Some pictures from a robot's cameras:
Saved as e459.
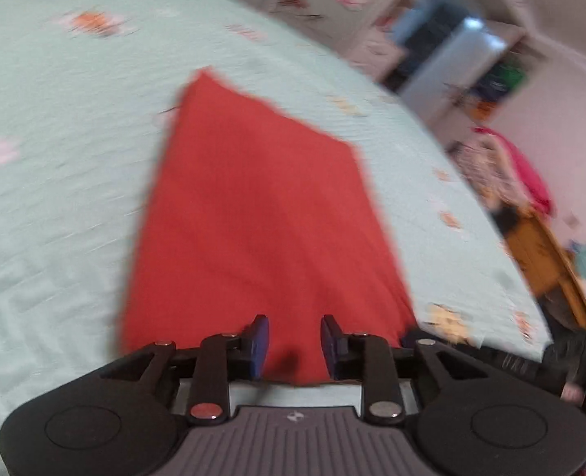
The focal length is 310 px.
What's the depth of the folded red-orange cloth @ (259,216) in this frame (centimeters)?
22.1 cm
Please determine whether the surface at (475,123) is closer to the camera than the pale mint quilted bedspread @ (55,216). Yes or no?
no
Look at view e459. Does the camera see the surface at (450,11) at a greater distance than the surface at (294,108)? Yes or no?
yes
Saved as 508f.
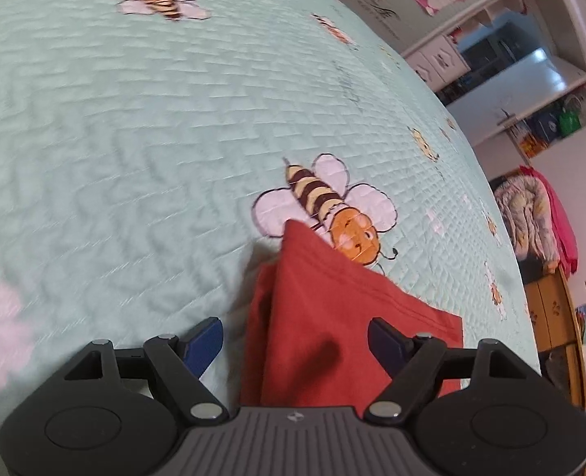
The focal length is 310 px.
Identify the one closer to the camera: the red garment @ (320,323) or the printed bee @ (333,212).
the red garment
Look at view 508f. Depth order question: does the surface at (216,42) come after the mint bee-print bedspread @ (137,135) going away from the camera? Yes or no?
yes
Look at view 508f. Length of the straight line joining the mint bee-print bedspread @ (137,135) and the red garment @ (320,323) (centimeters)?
15.1 cm
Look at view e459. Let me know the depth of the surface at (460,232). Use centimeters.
56.9 cm
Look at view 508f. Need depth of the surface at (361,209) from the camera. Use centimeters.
28.4 cm
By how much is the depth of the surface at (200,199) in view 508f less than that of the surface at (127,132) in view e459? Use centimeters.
3.9 cm
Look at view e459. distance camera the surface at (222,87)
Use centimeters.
32.2 cm
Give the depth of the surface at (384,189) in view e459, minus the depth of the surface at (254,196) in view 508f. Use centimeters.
23.8 cm
